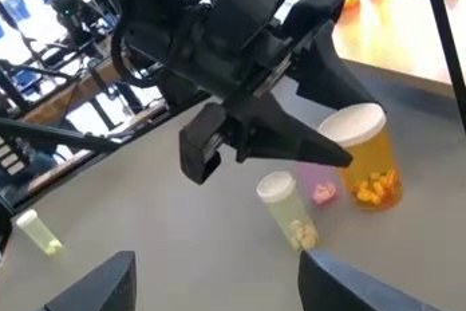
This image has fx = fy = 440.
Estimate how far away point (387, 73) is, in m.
0.38
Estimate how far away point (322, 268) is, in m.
0.09
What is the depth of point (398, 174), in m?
0.31
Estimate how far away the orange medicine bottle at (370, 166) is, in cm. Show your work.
Real size ≈ 7.6 cm
Opposite edges: (345, 107), (388, 205)
Size in the image = √((388 - 345)² + (205 - 107)²) = 107 px
Depth = focal length × real size / size in the image = 440 × 7.6 / 107 = 31.3 cm
